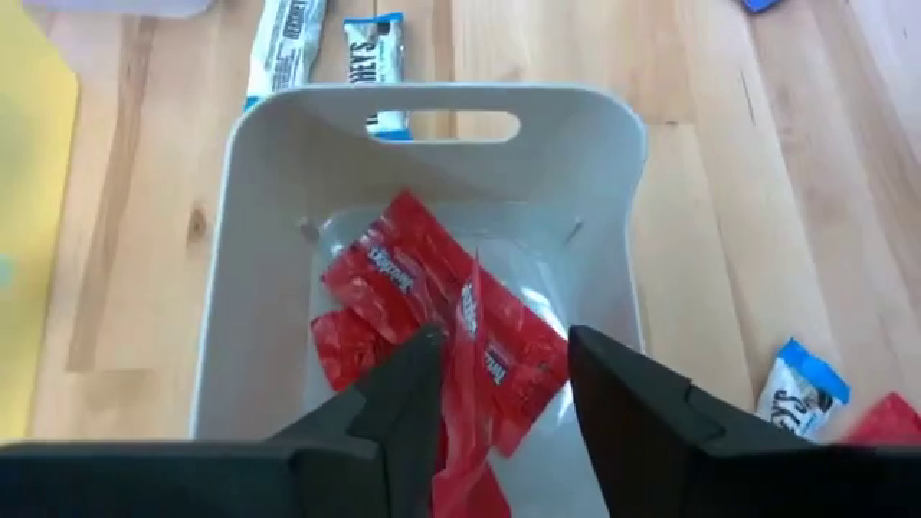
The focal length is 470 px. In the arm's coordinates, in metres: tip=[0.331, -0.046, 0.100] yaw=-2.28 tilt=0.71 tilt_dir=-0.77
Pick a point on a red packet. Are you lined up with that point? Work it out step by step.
Red packet: at (464, 417)
Going straight down, the gripper lands at: (479, 385)
Offset right in the image: about -0.006 m
Offset up in the image: about -0.013 m
Image right, in the arm's axes = (cos(yaw), sin(yaw)) = (cos(-2.28), sin(-2.28)) = (-0.651, -0.759)
Image up, in the arm's axes = (-sin(yaw), cos(yaw)) = (0.759, -0.651)
Move = offset right * image right + offset up * image up = -0.006 * (-0.651, -0.759) + (-0.013) * (0.759, -0.651) = (-0.006, 0.013) m
Goal = tip + move = (0.331, -0.046) + (-0.006, 0.013) = (0.325, -0.033) m
Length of the move = sqrt((-0.006)^2 + 0.013^2) = 0.014 m
Lined up (within 0.02 m)? 0.014 < 0.02, so yes
